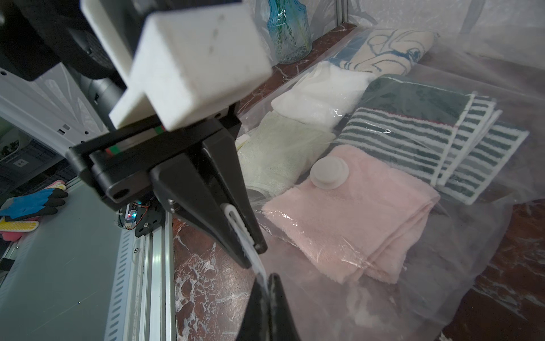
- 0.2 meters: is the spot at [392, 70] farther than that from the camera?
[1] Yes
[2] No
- 1
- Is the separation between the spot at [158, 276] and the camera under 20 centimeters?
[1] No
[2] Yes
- 1
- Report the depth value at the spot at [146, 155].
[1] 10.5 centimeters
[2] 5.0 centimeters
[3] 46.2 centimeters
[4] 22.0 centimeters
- 1
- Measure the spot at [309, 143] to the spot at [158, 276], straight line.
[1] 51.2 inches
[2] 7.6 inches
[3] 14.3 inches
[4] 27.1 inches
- 3
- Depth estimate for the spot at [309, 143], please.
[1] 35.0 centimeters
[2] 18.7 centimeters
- 1
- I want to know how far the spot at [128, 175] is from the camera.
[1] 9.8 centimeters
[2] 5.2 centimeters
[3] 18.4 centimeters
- 1
